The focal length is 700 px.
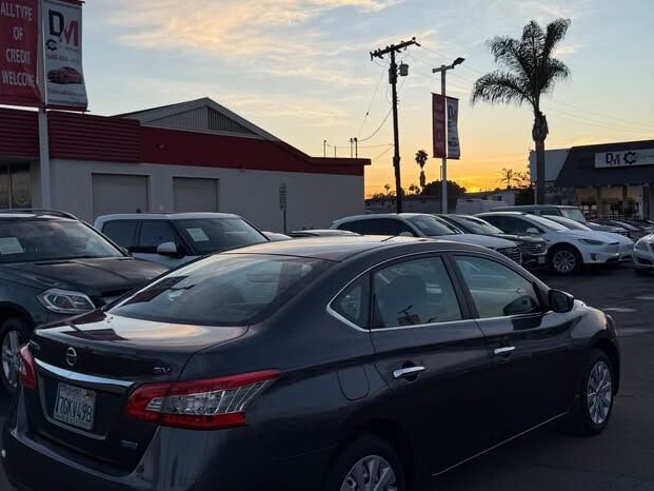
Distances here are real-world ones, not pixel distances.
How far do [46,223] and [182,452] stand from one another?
577 cm

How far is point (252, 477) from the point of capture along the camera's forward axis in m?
2.92

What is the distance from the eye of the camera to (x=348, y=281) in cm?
365

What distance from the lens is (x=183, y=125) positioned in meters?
29.9

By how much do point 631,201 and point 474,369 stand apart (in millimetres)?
40527

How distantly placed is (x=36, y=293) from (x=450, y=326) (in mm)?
4027

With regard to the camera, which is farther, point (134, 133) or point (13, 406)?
point (134, 133)

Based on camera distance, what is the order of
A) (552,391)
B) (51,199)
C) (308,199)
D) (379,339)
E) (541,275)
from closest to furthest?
(379,339), (552,391), (541,275), (51,199), (308,199)

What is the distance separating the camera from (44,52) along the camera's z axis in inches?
674

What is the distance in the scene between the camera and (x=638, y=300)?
12.8 m

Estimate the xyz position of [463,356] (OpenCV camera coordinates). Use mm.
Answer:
(775, 630, 4007)

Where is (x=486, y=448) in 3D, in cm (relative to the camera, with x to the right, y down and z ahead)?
(95, 121, 423)

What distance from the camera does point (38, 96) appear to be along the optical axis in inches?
686

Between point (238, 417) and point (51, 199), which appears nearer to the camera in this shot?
point (238, 417)

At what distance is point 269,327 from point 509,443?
2051 millimetres

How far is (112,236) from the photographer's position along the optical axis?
11323 mm

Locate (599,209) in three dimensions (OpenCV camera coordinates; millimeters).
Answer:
(15900, -2118, 41393)

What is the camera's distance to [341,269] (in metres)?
3.70

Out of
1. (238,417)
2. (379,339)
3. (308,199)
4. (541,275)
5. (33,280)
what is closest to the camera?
(238,417)

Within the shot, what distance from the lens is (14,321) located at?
6458mm

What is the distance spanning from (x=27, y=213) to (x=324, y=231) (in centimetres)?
610

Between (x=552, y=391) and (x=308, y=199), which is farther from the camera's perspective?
(x=308, y=199)

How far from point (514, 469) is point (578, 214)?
806 inches
